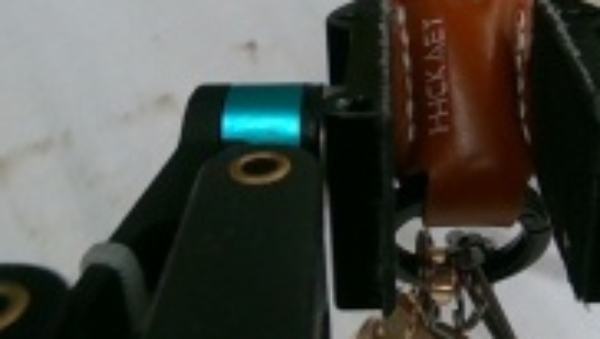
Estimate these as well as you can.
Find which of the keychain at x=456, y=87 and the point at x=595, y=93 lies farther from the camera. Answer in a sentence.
Out of the keychain at x=456, y=87 and the point at x=595, y=93, the one further from the camera is the keychain at x=456, y=87.
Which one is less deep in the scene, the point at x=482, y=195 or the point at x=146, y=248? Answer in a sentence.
In this photo, of the point at x=482, y=195 and the point at x=146, y=248, the one closer to the camera is the point at x=146, y=248.
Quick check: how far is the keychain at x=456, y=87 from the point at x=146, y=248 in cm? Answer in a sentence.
distance from the keychain at x=456, y=87 to the point at x=146, y=248 is roughly 4.9 centimetres
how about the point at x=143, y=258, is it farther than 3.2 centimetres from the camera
yes
